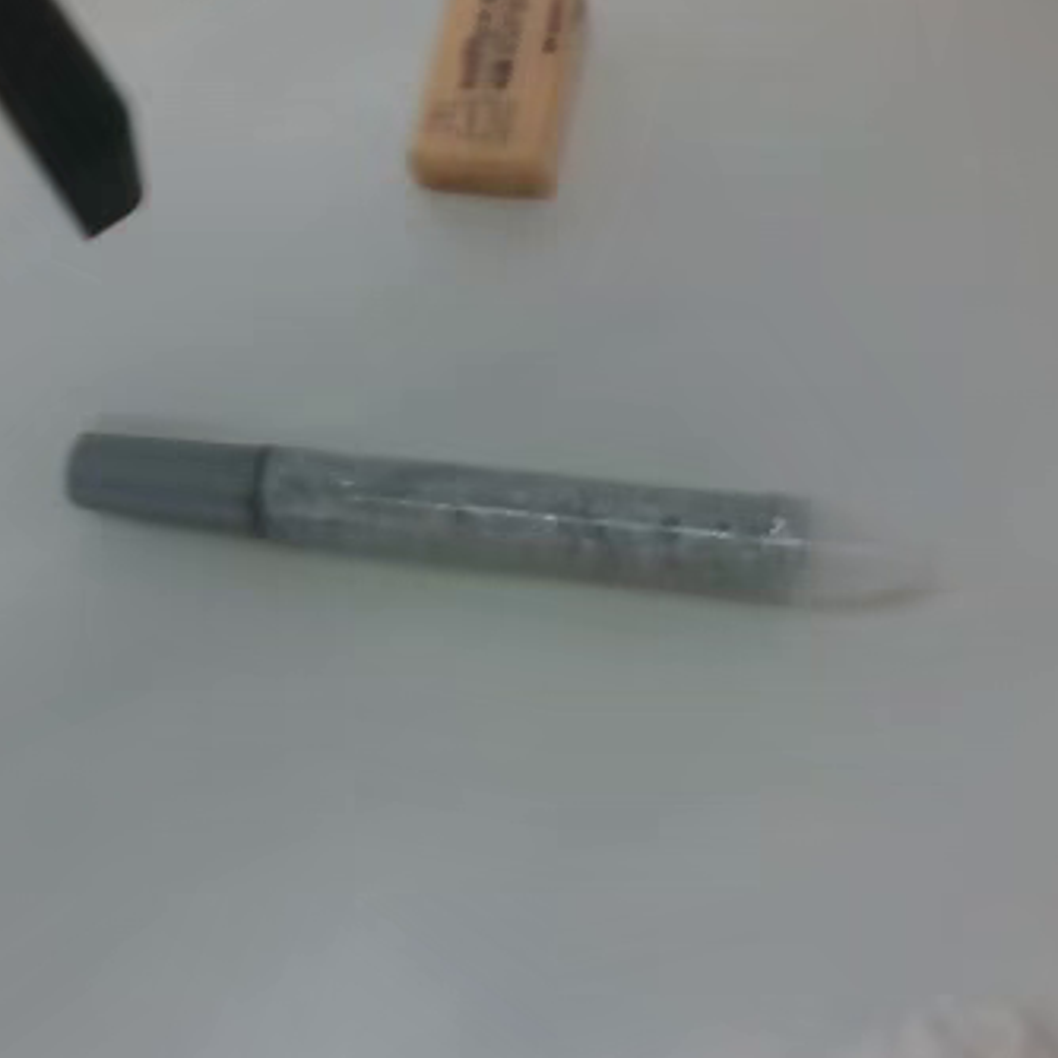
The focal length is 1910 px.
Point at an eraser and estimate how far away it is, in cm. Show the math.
Position in the image: (505, 61)
Edge pixels: (433, 71), (573, 98)
Apparent size = √((573 - 433)² + (98 - 71)²) = 143 px
True size ≈ 2.2 cm
Depth = focal length × true size / apparent size = 1910 × 2.2 / 143 = 29.4 cm
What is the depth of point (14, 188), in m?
0.328
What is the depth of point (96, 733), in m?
0.294
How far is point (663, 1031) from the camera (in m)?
0.260
